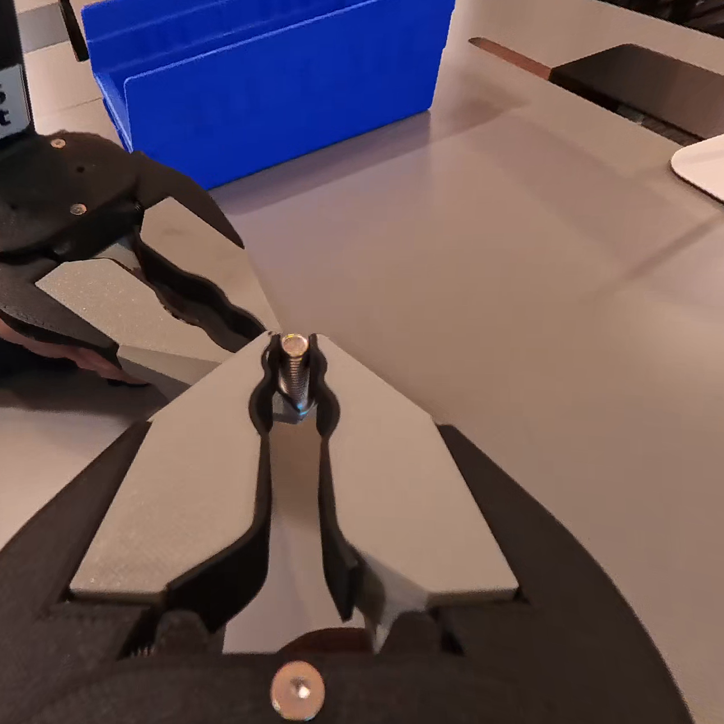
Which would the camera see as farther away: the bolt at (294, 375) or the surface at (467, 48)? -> surface at (467, 48)
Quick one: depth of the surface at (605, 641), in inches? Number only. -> 2.5
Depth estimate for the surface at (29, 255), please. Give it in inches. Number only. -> 5.9
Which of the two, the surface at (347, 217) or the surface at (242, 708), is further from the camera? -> surface at (347, 217)
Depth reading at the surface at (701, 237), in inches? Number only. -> 13.3
